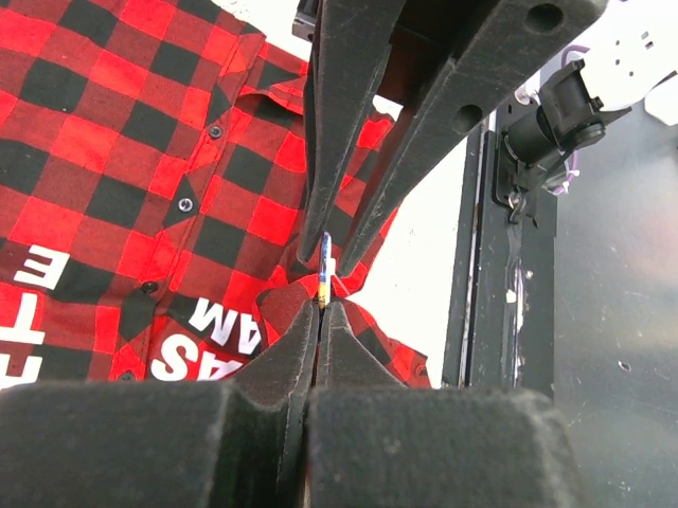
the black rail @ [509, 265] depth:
52.3 cm
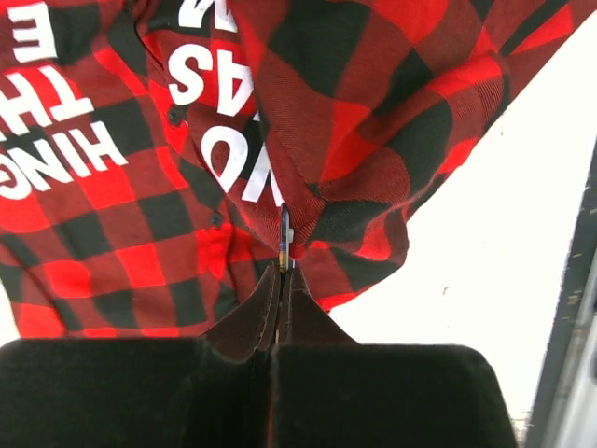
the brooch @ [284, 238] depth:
13.4 cm
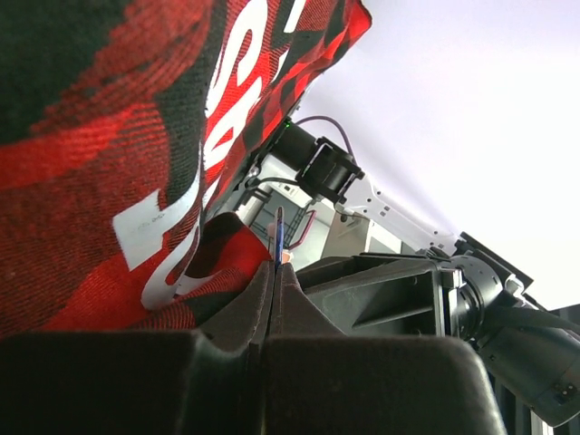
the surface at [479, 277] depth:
26.6 cm
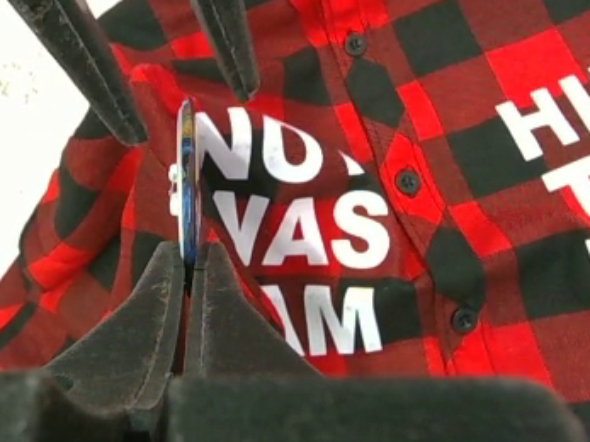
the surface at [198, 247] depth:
13.2 cm
